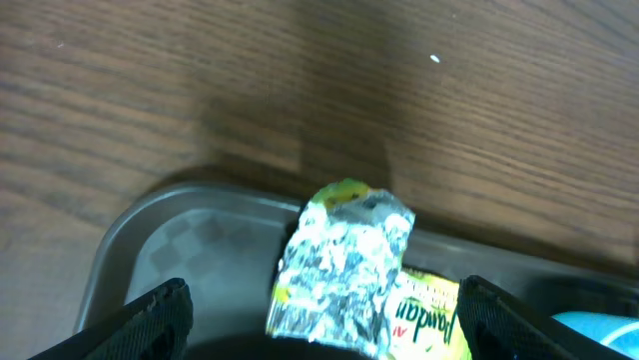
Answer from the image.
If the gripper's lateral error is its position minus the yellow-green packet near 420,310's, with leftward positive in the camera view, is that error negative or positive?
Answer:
positive
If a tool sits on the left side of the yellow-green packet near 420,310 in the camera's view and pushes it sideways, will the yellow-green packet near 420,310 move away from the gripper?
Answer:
yes
